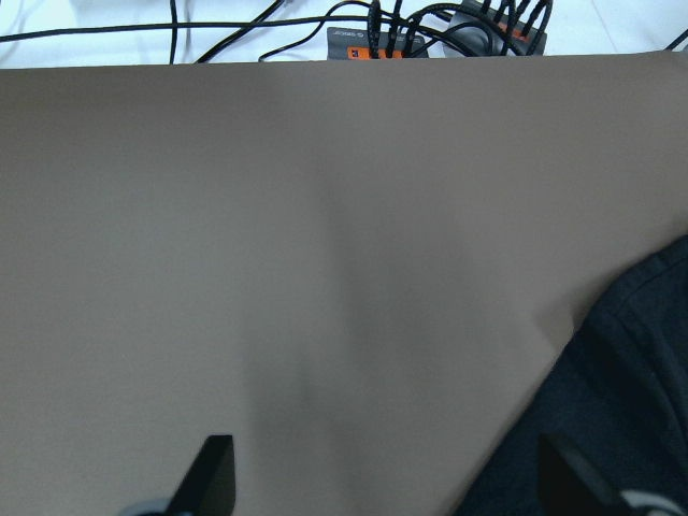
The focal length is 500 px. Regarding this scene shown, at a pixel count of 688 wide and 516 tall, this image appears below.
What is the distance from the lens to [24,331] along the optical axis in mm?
271

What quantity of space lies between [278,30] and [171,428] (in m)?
0.346

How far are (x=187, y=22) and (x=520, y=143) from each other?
30.3 centimetres

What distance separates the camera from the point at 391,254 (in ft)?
1.087

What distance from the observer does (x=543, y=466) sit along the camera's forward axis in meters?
0.127

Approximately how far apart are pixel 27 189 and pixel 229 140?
12.7cm

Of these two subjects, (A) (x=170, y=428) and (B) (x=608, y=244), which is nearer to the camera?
(A) (x=170, y=428)

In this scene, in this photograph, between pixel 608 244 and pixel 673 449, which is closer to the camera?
pixel 673 449

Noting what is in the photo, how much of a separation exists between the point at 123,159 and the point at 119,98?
0.050m

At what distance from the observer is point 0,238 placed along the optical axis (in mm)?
290

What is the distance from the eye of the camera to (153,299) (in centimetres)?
28.9

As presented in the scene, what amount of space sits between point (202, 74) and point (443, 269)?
0.727ft

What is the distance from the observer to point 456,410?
290 millimetres

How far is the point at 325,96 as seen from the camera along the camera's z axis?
1.236ft

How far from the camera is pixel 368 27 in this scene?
1.366 ft

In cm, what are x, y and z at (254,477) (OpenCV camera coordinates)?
(-4.6, 11.1, 25.6)

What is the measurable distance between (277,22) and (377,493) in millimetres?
375

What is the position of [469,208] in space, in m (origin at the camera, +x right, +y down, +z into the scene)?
(0.090, -0.038, 0.359)

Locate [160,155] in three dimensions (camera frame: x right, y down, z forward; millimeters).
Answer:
(-121, -69, 329)

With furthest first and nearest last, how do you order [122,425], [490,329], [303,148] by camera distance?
[303,148]
[490,329]
[122,425]

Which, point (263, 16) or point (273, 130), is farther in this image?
point (263, 16)

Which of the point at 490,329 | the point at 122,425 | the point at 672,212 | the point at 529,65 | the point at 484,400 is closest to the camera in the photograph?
the point at 122,425

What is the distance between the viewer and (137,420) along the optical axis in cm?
26.0
